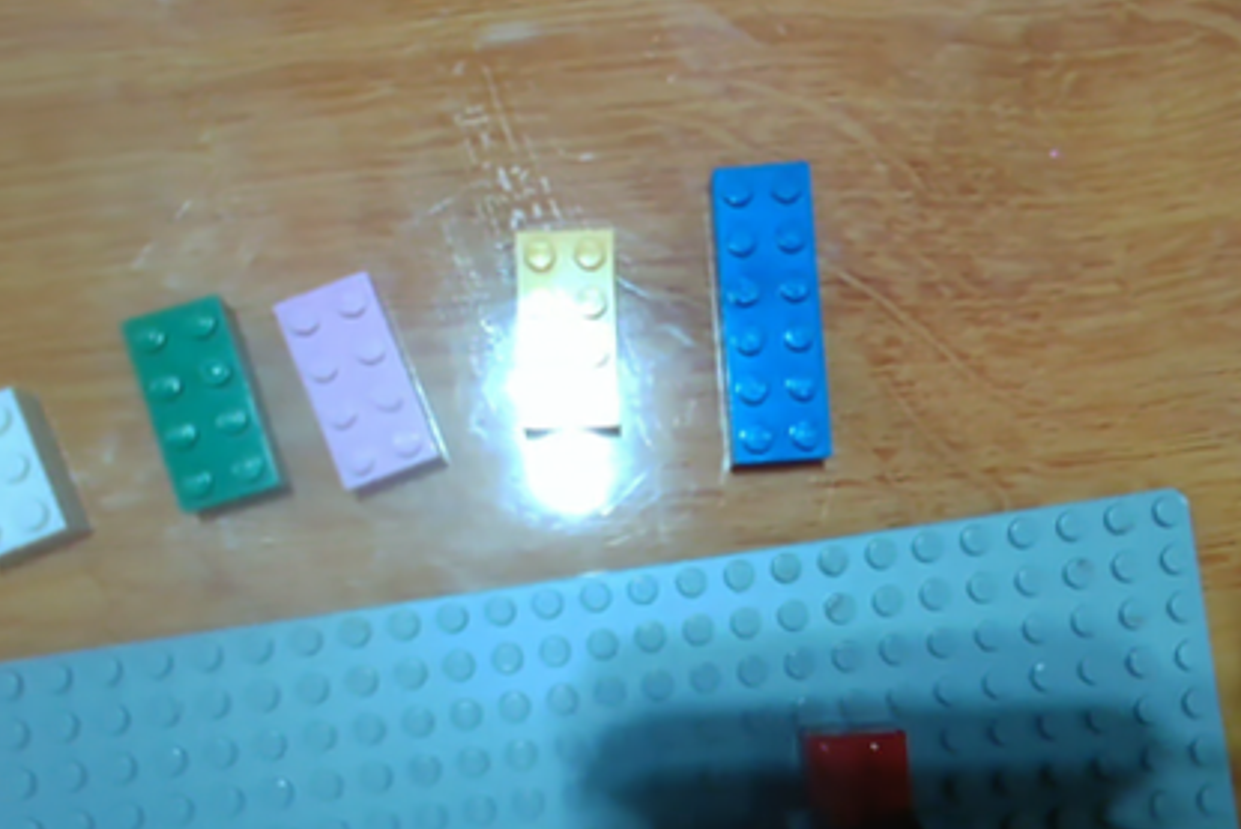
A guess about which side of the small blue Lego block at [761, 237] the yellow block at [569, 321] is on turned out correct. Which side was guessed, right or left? left
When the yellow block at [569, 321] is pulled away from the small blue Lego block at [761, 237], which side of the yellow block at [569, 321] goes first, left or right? left
